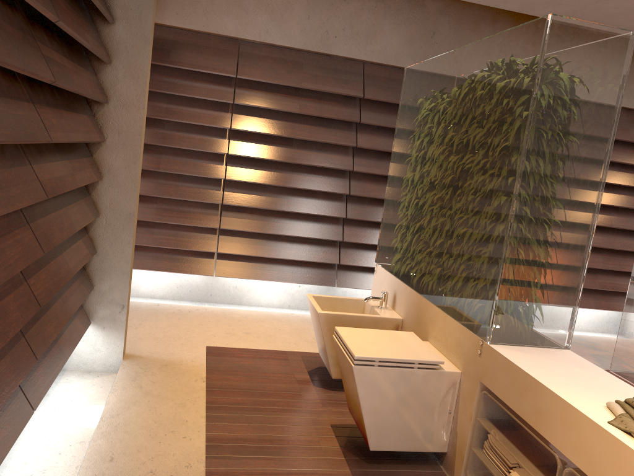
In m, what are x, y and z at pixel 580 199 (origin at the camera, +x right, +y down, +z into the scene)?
(0.98, -0.14, 2.04)

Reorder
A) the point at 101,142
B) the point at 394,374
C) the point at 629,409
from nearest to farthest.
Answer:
the point at 629,409 < the point at 394,374 < the point at 101,142

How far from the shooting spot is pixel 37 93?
187 centimetres

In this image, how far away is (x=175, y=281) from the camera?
4.39 metres

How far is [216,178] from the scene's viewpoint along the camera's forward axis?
167 inches

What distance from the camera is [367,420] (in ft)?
7.21

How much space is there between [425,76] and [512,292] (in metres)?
1.42

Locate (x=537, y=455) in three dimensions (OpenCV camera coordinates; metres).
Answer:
(0.76, 0.74, 1.88)

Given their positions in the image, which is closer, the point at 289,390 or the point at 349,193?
the point at 289,390

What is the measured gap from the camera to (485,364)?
2.08m

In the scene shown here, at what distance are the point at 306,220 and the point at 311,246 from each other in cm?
21

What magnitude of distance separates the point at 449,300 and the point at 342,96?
7.83 feet

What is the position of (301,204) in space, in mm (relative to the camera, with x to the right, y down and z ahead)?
(-125, -266, 4330)

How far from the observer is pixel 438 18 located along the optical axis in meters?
4.34

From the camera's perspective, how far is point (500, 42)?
2.21 m

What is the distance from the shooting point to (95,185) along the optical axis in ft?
9.11

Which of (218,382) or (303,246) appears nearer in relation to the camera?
(218,382)

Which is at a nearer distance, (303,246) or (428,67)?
(428,67)

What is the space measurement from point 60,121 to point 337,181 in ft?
8.51

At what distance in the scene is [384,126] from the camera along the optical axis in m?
4.33

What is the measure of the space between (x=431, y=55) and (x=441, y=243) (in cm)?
237

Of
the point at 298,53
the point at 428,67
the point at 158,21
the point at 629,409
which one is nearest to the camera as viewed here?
the point at 629,409

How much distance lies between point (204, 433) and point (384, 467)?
77cm
